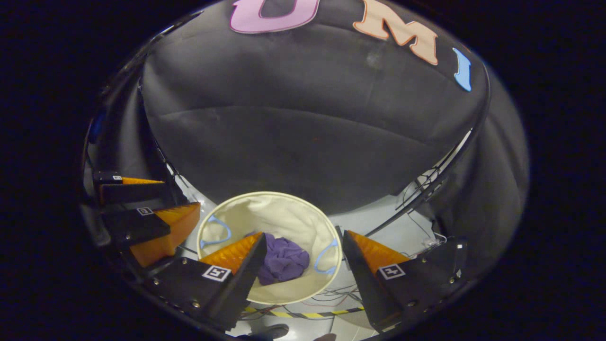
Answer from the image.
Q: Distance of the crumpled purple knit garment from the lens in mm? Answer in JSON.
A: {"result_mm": 480}
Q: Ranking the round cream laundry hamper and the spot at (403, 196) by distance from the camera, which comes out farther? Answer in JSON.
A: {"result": "spot at (403, 196)"}
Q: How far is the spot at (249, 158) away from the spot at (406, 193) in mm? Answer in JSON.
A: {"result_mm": 1373}
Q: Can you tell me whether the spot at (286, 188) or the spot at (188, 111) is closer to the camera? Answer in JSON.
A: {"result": "spot at (188, 111)"}
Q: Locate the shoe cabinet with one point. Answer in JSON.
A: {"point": null}
